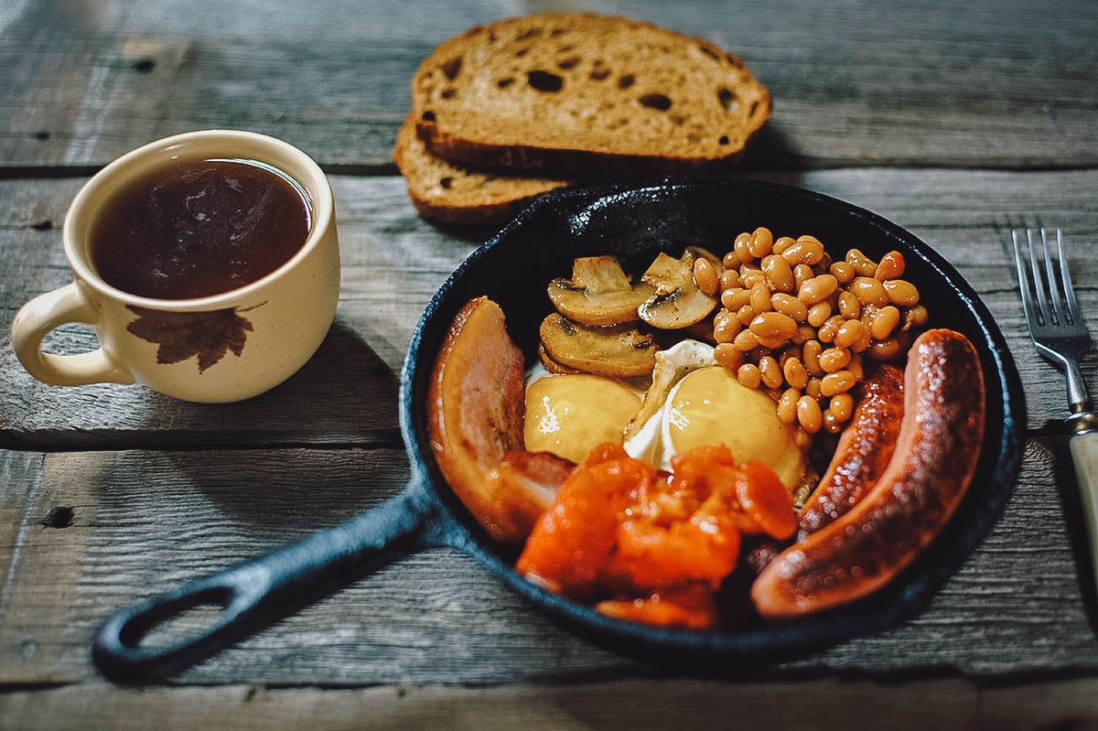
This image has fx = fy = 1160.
Find the distance between the browned sausage @ (896, 492) and the pile of baked beans @ (808, 320).
89 mm
What's the camera depth reading for the browned sausage @ (896, 492)?
375 mm
Compared with the fried egg @ (661, 415), is the spot at pixel (234, 116) closer to the camera?
No
depth of the pile of baked beans
441 mm
Is the ceramic mug @ (199, 325) less than 900 mm from the camera?
Yes
From where this photo was taken, how far away is the spot at pixel (584, 300)?
468 mm
From this vantage point, how far off is the spot at pixel (17, 478)?
463 mm
Camera distance of the spot at pixel (168, 189)?
452 mm
